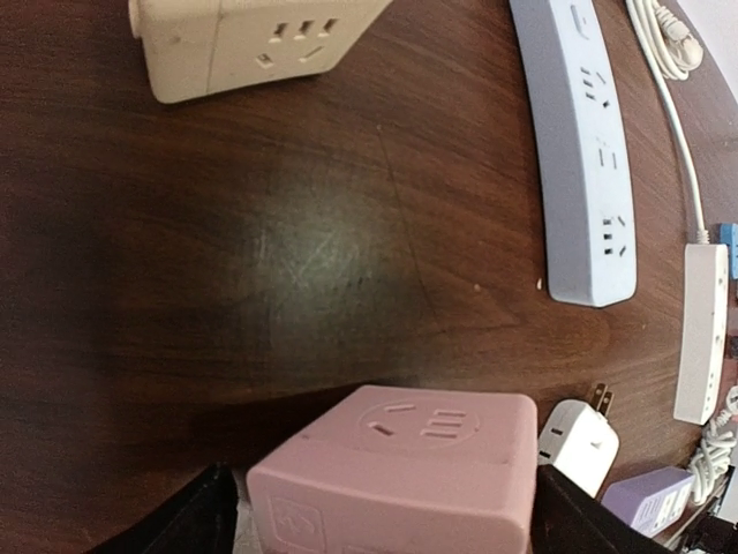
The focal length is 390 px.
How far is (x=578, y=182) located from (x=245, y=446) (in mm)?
160

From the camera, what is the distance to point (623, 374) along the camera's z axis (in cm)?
21.2

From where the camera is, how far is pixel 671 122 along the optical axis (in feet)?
0.808

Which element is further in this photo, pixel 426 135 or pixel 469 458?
pixel 426 135

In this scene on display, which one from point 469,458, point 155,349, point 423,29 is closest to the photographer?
point 469,458

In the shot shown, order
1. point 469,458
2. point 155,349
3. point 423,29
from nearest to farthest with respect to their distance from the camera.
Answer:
point 469,458
point 155,349
point 423,29

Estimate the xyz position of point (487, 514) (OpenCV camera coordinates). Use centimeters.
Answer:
(1.9, 4.0, 6.0)

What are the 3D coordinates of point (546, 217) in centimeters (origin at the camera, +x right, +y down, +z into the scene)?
(7.5, -3.2, 16.1)

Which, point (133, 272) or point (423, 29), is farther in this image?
point (423, 29)

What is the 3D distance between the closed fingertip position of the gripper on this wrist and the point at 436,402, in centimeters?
2.9

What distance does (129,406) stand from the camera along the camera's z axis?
9.5 cm

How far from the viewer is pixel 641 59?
0.742 feet

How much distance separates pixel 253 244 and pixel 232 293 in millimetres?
16

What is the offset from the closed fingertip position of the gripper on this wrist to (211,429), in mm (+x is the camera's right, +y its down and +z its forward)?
(-53, -9, 14)

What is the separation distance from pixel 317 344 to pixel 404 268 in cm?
4.0

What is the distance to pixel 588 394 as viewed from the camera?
0.632ft

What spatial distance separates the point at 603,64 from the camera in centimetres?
14.8

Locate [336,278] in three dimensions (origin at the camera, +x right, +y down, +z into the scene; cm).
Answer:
(-1.4, -0.3, 12.3)

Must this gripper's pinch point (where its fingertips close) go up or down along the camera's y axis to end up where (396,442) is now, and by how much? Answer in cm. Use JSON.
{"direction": "up", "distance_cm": 1.7}

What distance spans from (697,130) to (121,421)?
0.494 meters

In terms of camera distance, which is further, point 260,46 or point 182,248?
point 182,248

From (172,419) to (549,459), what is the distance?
0.530ft

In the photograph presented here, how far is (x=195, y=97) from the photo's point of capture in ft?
0.301

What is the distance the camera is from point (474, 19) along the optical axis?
14.5 centimetres

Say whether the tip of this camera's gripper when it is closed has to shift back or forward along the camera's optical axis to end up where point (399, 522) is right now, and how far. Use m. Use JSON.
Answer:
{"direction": "back", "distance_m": 0.028}

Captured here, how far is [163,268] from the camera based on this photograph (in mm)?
99
